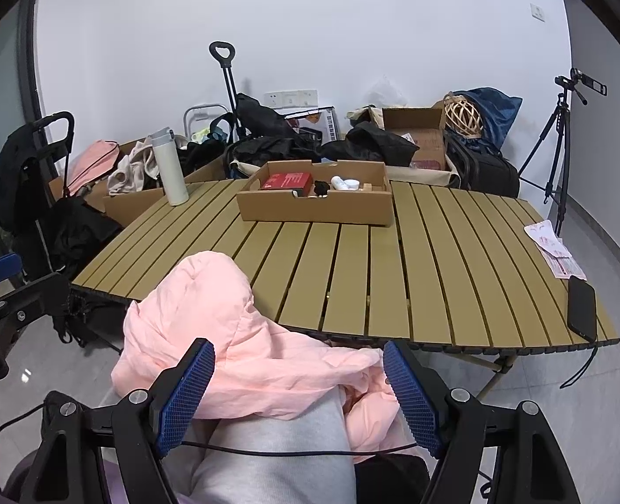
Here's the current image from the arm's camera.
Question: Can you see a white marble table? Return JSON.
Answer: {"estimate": false}

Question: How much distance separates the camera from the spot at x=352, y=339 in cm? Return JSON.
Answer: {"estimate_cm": 32.2}

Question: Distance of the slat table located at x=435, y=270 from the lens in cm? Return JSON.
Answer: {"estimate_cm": 41.1}

